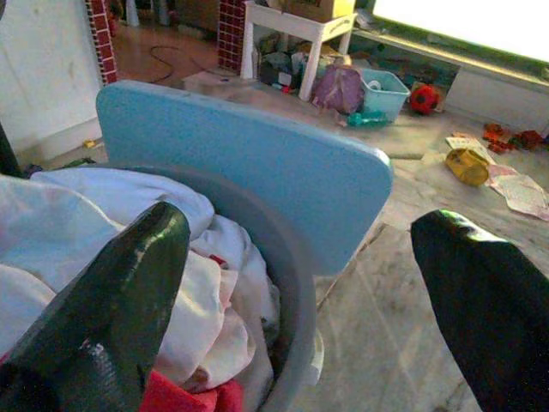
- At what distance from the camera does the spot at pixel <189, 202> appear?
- 35.4 centimeters
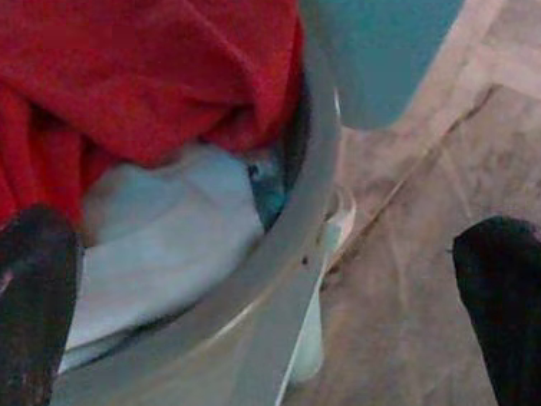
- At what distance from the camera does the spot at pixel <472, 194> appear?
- 99.4 centimeters
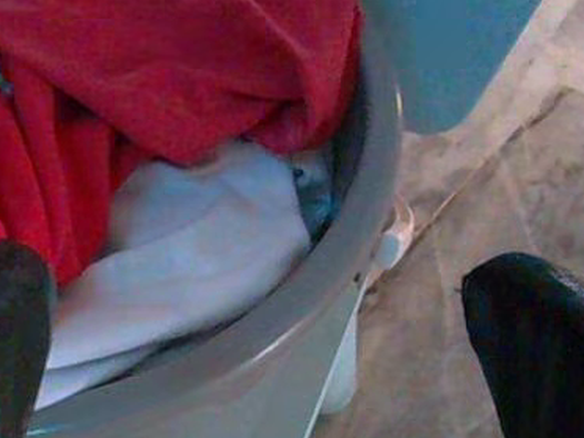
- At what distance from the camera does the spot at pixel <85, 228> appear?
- 20.9 centimeters
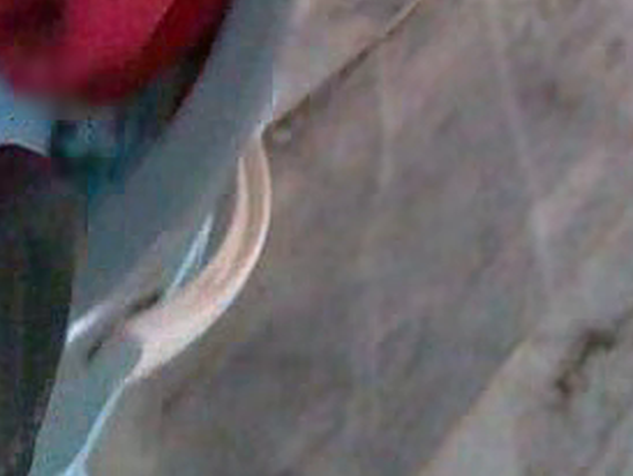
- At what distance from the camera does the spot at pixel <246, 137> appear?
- 16.5 centimeters
